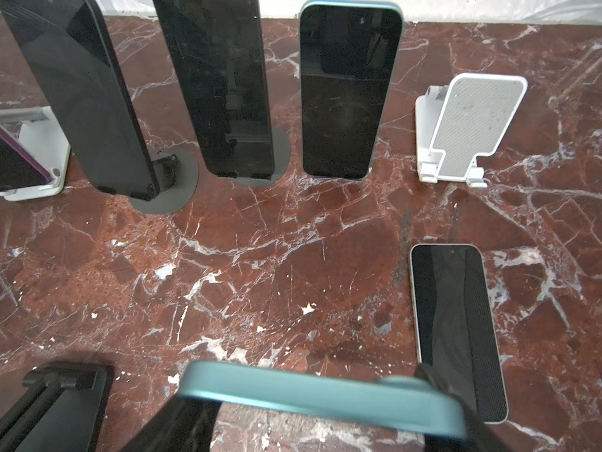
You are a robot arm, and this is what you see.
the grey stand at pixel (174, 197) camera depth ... 0.299 m
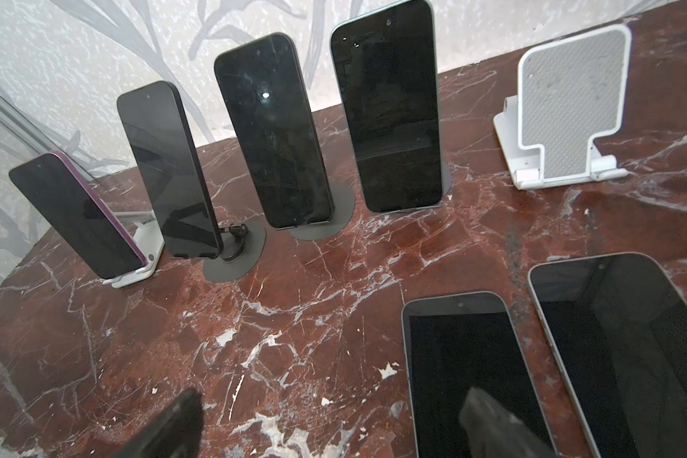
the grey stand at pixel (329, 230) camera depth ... 0.307 m
